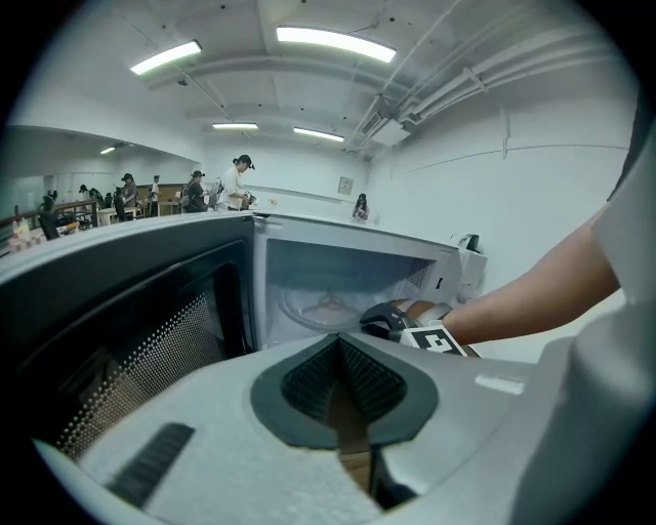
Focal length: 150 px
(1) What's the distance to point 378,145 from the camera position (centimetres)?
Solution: Maybe 369.9 centimetres.
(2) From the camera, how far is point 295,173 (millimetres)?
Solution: Maybe 4368 millimetres.
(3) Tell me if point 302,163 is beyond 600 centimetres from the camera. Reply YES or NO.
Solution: NO
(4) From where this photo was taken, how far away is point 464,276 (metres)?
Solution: Close to 0.234 metres.
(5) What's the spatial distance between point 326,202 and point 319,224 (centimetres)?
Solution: Somewhere around 498.5 centimetres.
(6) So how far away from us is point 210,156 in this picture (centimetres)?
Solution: Around 361.7 centimetres.
